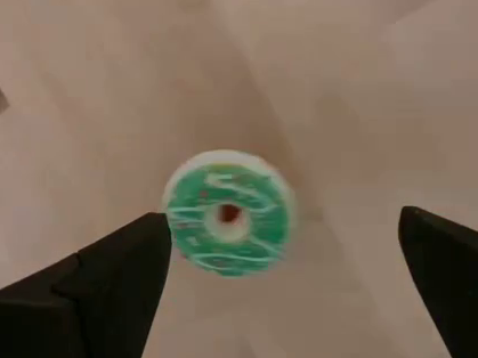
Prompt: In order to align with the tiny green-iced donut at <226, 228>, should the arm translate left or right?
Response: In the photo, the tiny green-iced donut at <226, 228> is found to the left of the gripper.

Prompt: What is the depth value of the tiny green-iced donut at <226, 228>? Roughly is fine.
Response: The z-distance from the camera to the tiny green-iced donut at <226, 228> is 14 cm.

